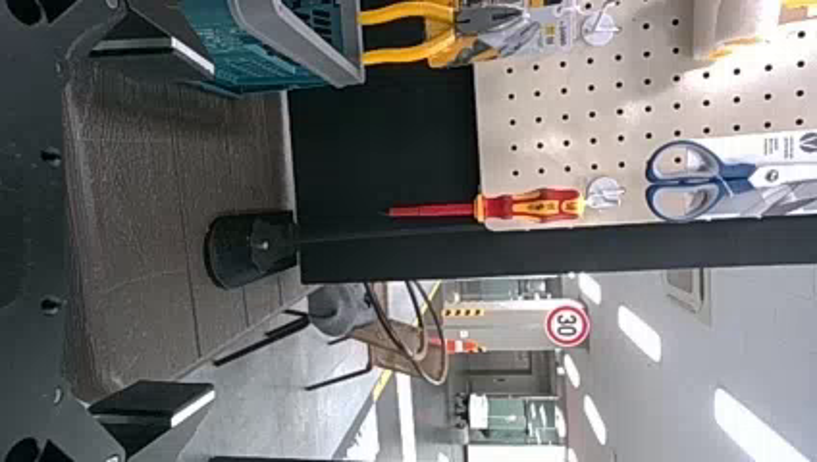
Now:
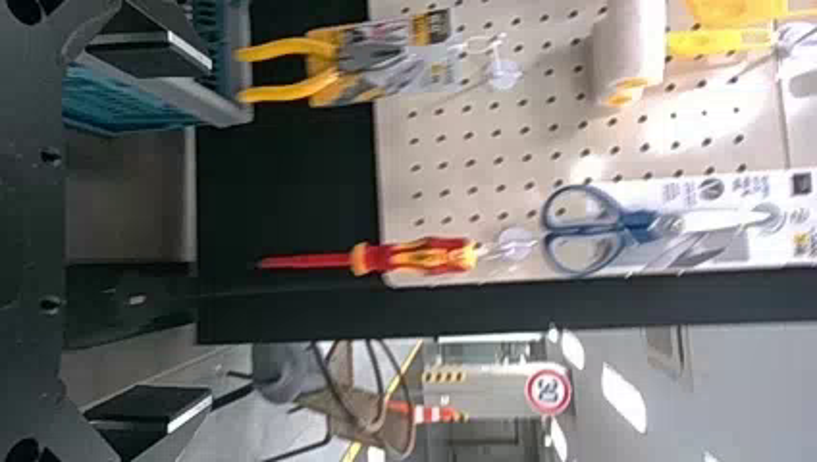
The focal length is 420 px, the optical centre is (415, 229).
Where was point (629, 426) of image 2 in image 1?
[643, 357]
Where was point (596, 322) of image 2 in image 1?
[673, 261]
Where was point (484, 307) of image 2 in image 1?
[569, 248]
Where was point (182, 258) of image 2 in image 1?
[286, 208]
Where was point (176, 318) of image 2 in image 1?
[287, 261]
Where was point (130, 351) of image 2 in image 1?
[261, 289]
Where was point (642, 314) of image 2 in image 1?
[717, 255]
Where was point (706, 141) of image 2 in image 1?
[798, 93]
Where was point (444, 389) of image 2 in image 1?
[462, 324]
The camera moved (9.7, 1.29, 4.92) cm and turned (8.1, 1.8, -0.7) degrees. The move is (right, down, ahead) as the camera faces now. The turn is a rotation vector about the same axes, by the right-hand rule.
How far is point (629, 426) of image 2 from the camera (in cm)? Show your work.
In image 1: (643, 357)
Lens distortion: small
With the camera's turn undone = (643, 357) rotated by (-8.1, -1.8, 0.7) degrees = (636, 425)
Disparity in x = 636 − 629 = 7 px, too small to triangulate
Depth ≈ 387.6 cm
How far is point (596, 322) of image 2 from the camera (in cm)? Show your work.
In image 1: (673, 261)
Lens distortion: small
With the camera's turn undone = (673, 261) rotated by (-8.1, -1.8, 0.7) degrees = (660, 324)
Disparity in x = 660 − 596 = 64 px
Pixels from centre = 660 − 415 = 245 px
Depth = (focal length × move right − pixels from centre × move ahead) / disparity = (420 × 9.7 − 245 × 4.92) / 64 = (4074 − 1205.4) / 64 = 2868.6 / 64 = 44.8 cm
